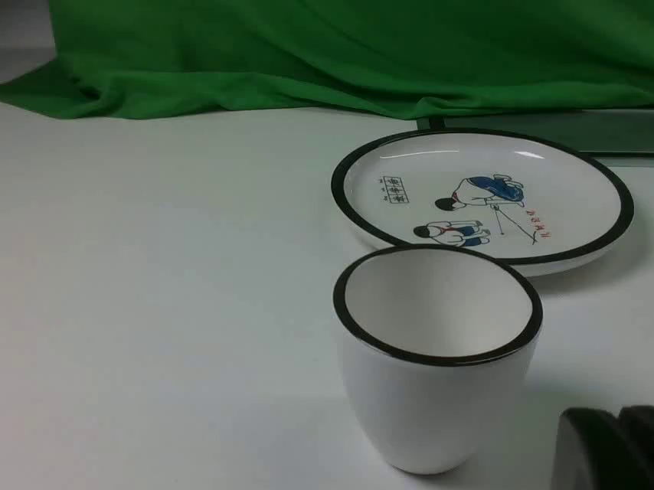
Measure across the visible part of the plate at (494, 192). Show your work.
Physical size ≈ 18.9 cm
Edges: (335, 170), (629, 224)
Size in the image = √((629 - 335)² + (224 - 170)²) = 299 px
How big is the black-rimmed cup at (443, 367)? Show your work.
Physical size ≈ 8.9 cm
Edges: (432, 245), (452, 467)
Size in the image = √((452 - 432)² + (467 - 245)²) = 223 px
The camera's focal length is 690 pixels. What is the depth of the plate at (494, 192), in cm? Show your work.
Distance = focal length · physical size / size in the image = 690 · 18.9 / 299 = 43.6 cm
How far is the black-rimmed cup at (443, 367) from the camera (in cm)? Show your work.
Distance = focal length · physical size / size in the image = 690 · 8.9 / 223 = 27.5 cm
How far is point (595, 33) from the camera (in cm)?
59.3
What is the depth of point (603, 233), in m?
0.418
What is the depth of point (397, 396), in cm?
24.1
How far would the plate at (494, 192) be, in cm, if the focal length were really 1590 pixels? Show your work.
Distance = focal length · physical size / size in the image = 1590 · 18.9 / 299 = 100.5 cm
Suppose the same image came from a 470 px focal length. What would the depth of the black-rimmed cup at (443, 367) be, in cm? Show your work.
Distance = focal length · physical size / size in the image = 470 · 8.9 / 223 = 18.8 cm
